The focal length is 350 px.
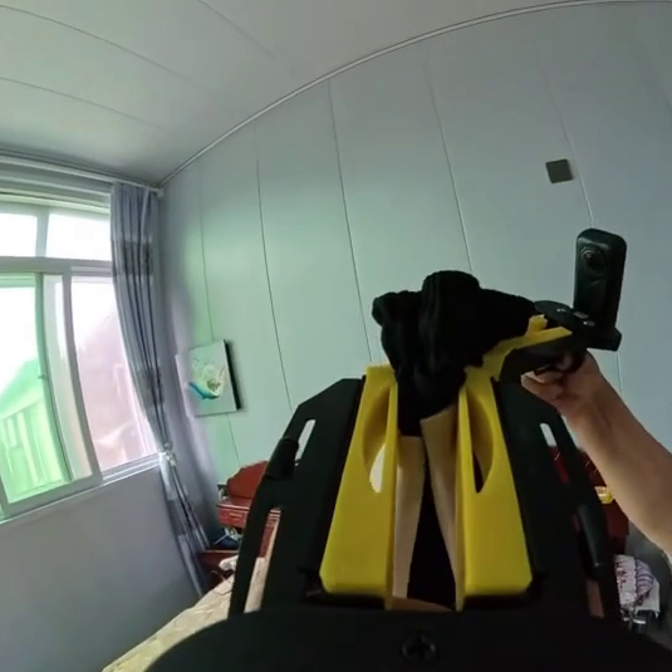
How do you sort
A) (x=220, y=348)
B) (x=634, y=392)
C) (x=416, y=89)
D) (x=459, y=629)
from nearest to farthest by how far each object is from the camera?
1. (x=459, y=629)
2. (x=634, y=392)
3. (x=416, y=89)
4. (x=220, y=348)

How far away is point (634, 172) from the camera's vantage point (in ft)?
3.929

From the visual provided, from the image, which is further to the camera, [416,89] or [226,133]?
[226,133]

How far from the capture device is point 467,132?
65.25 inches

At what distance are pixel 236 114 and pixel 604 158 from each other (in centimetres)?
253.2

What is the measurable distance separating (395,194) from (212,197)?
1.564 metres

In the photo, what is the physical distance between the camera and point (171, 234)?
2948 millimetres

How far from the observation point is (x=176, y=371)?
2.868 m

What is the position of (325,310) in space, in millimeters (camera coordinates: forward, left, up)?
(2116, 64, 148)

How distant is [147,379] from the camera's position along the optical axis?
104.43 inches

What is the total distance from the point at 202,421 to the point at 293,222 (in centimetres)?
166.1

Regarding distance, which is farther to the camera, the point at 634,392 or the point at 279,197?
the point at 279,197

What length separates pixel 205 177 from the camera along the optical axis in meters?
2.753

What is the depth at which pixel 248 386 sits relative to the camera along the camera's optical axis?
2.447 meters

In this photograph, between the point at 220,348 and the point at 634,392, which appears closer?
the point at 634,392

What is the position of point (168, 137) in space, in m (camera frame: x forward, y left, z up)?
(2.528, 1.415, 1.583)

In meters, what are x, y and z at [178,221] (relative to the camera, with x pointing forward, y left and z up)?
(2.898, 1.380, 0.978)

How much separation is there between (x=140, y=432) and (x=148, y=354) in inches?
24.50

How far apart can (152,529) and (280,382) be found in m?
1.614

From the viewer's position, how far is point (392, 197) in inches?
74.55

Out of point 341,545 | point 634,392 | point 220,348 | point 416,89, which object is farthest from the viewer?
point 220,348

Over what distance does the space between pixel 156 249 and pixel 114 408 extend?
53.58 inches

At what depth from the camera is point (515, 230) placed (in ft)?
5.052
